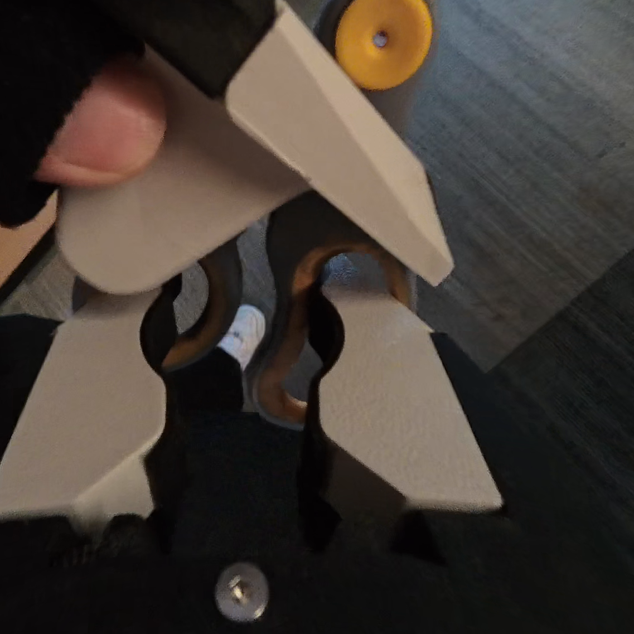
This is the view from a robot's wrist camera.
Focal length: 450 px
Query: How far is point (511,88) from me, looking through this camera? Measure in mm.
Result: 961 mm
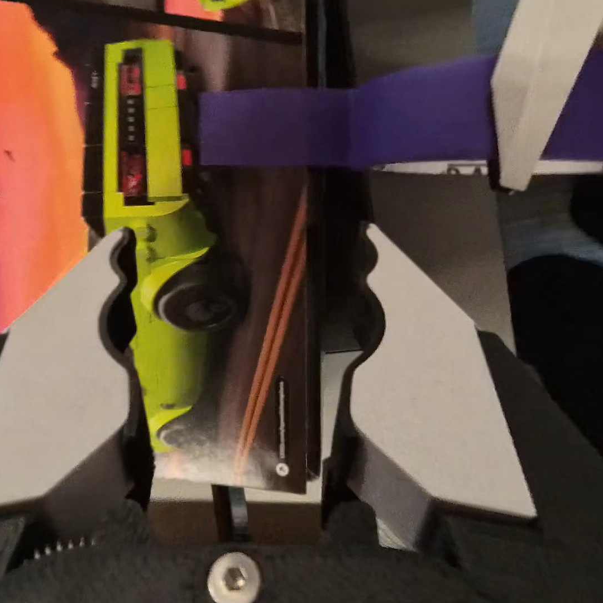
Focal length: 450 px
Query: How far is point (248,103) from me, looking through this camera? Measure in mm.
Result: 153 mm
